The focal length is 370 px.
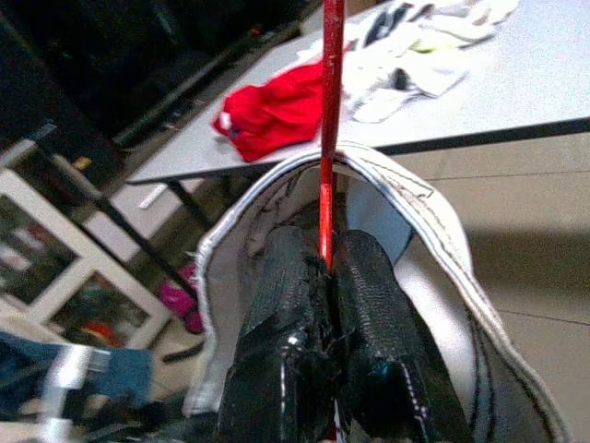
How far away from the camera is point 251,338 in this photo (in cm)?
6.2

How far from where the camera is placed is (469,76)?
0.467 m

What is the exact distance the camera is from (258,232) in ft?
0.410

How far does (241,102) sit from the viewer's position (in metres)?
0.666

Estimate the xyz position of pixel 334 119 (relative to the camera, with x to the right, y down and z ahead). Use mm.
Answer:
(9, -22, 84)

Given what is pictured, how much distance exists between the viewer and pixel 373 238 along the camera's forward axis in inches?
3.30

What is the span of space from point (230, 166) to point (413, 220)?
581 mm

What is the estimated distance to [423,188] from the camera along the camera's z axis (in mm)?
103

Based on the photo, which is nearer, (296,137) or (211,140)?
(296,137)

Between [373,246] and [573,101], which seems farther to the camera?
[573,101]

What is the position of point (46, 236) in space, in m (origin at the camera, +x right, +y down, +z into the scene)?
(-0.811, 0.065, 1.221)

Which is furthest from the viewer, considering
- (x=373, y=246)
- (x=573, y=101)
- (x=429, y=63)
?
(x=429, y=63)

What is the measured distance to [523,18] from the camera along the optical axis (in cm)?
52.3

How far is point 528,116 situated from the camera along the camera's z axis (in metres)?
0.355

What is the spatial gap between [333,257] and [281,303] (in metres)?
0.021

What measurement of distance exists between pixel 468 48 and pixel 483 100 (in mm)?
159

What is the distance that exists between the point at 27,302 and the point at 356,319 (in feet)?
4.752

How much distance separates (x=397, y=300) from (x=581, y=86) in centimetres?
41.1

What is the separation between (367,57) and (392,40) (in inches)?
2.17

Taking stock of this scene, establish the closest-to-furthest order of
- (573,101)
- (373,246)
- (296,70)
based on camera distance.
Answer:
1. (373,246)
2. (573,101)
3. (296,70)

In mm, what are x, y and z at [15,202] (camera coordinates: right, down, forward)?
(-864, -44, 1155)

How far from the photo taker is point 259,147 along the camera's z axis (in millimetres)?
606

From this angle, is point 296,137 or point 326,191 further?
point 296,137
